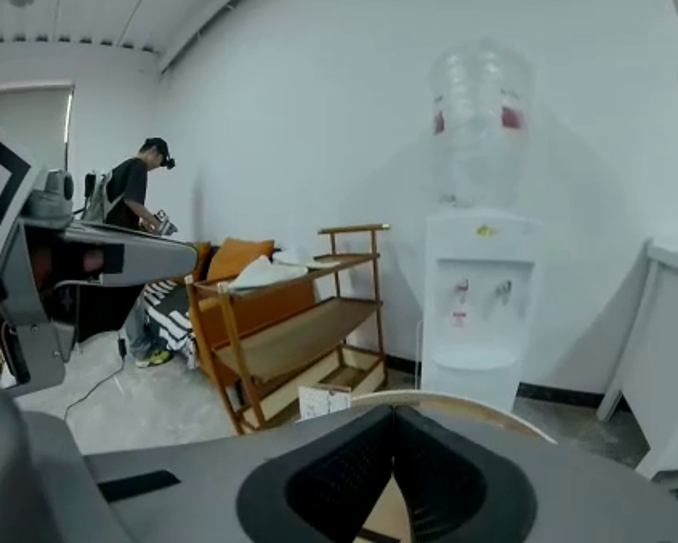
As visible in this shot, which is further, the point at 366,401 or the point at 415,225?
the point at 415,225

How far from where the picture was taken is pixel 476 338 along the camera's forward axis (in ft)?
1.911

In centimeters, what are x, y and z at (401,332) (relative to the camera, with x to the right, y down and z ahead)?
(31.8, 31.7, 119.7)

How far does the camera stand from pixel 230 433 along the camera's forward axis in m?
0.929

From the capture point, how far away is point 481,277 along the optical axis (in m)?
0.533

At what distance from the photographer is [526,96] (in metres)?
0.440

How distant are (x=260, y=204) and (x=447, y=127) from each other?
4.477 ft

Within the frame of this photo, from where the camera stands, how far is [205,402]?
112.6 cm

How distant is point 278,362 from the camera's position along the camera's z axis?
0.685m

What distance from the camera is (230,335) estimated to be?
1.850ft

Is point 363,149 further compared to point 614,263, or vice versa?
point 363,149

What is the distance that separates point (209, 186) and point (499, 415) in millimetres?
2467

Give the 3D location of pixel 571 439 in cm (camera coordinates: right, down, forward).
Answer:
(91.1, 69.2, 55.8)

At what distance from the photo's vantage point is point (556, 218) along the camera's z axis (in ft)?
2.155

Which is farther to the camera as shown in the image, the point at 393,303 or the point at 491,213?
the point at 393,303

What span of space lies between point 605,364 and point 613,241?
54.4 centimetres

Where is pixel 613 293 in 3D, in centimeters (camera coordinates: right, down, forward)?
(102.4, 6.7, 55.3)

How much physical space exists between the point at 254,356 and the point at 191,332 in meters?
0.528

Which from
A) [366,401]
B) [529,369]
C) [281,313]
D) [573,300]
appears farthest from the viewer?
[281,313]

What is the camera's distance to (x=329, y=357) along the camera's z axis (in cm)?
125.6

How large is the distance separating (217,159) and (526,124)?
2.131 m

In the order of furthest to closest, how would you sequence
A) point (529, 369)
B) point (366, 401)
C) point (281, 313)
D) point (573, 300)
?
point (281, 313)
point (529, 369)
point (573, 300)
point (366, 401)

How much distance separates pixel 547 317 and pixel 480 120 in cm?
80.8
